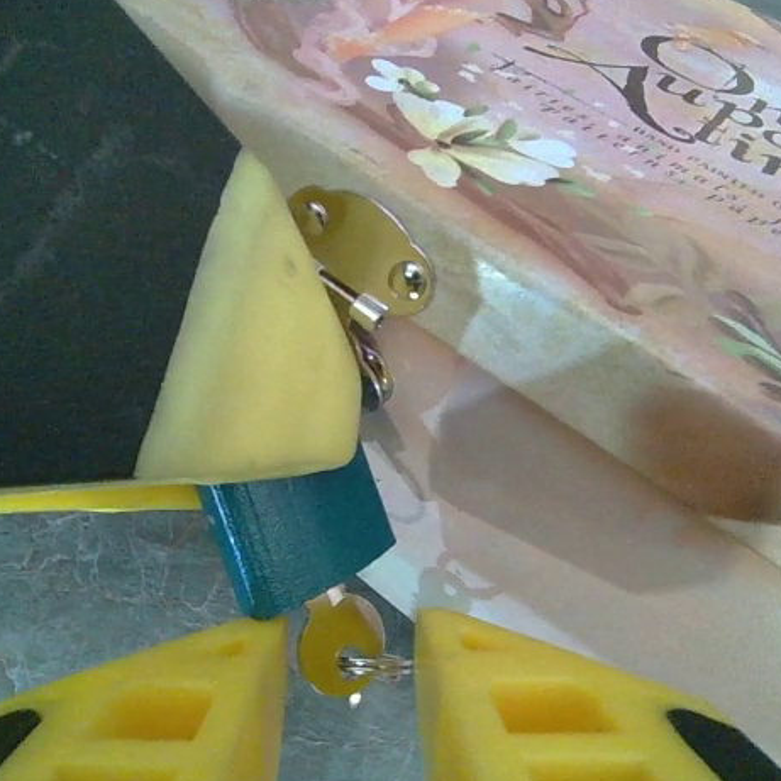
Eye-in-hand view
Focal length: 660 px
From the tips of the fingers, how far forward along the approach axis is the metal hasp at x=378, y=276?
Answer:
0.8 inches forward.
